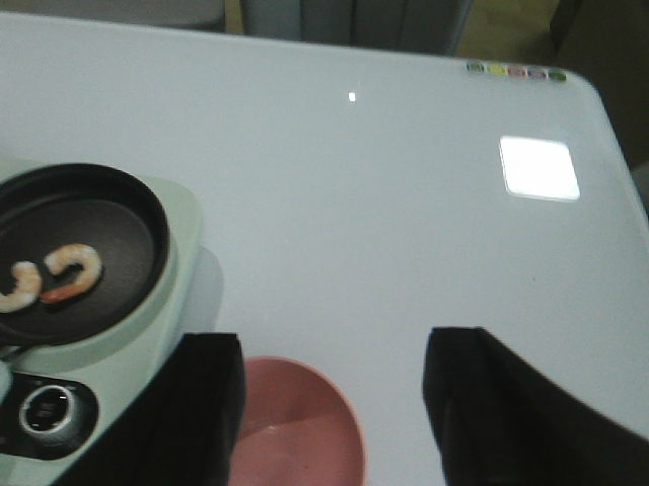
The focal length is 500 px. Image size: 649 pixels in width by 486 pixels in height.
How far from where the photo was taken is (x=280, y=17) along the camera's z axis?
1.055 meters

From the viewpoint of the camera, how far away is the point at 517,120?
2.104 ft

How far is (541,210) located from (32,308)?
1.620ft

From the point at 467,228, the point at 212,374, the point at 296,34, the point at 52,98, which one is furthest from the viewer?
the point at 296,34

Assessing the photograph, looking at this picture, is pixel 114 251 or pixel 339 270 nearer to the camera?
pixel 114 251

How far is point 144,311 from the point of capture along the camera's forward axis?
37.1 cm

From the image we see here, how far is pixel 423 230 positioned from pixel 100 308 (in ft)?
1.027

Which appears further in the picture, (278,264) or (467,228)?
(467,228)

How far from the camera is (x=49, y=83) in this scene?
0.611 meters

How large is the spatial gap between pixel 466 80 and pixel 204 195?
0.396 metres

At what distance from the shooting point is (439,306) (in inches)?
18.40

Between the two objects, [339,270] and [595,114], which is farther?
[595,114]

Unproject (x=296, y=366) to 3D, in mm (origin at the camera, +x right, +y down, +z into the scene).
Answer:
(-18, 98, 362)

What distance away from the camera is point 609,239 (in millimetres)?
532

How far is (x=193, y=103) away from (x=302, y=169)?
16.9 centimetres

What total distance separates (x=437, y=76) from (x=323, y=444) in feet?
1.688

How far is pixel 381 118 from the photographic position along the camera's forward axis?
62.4cm

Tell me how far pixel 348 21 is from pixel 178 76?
0.587 meters

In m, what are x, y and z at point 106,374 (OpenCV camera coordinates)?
(-0.147, 0.098, 0.344)

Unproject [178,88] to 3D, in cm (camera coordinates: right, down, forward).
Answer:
(-17.8, -17.8, 62.7)

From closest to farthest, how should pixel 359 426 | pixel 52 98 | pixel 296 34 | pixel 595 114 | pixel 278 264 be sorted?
1. pixel 359 426
2. pixel 278 264
3. pixel 52 98
4. pixel 595 114
5. pixel 296 34

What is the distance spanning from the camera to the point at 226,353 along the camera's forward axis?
0.323ft

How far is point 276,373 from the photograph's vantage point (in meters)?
0.366
